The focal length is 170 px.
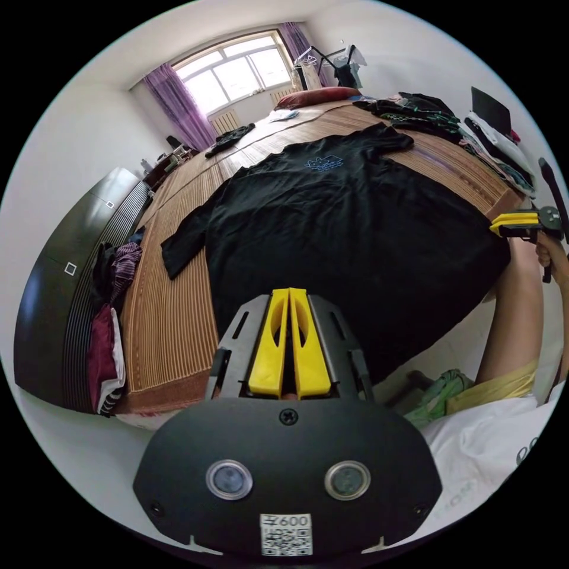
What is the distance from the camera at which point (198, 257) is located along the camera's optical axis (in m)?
0.46

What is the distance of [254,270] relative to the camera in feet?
1.19

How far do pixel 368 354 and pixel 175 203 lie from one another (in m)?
1.14

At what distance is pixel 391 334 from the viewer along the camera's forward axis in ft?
0.78

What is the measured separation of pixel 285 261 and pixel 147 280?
0.60 meters

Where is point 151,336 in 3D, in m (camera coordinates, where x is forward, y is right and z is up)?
(0.400, -0.420, -0.142)

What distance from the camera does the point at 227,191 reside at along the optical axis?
1.842ft

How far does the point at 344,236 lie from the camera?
1.040 feet

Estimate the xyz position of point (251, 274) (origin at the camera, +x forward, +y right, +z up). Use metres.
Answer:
(0.361, -0.079, 0.035)

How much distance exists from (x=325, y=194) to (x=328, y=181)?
0.210ft

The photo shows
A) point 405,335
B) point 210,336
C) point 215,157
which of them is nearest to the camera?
point 405,335

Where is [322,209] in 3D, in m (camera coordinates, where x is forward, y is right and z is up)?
(0.365, 0.084, 0.192)

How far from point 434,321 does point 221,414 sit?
1.113 feet

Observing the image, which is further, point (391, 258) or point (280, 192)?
point (280, 192)

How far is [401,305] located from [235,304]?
1.040ft

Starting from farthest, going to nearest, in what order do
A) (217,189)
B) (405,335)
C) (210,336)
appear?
(217,189) > (210,336) > (405,335)

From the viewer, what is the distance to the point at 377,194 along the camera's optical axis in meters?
0.33

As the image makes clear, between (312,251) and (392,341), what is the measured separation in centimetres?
22.4

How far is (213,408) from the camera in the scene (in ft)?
0.15

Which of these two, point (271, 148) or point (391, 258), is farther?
point (271, 148)

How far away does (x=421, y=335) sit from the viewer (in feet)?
0.77

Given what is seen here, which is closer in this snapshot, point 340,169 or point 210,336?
point 210,336

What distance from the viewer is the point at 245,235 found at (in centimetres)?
41.9
